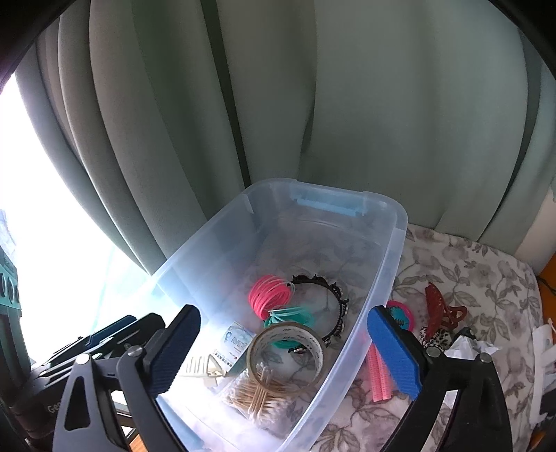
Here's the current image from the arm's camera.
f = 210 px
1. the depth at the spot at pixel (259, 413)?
7.6 inches.
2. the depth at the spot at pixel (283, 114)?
12.2 inches.
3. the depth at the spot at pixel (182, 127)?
9.9 inches.
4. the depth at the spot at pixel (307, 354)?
10.4 inches.
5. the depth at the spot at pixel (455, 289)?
10.7 inches.
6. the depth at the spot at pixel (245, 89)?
10.9 inches.
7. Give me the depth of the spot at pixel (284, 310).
10.5 inches.
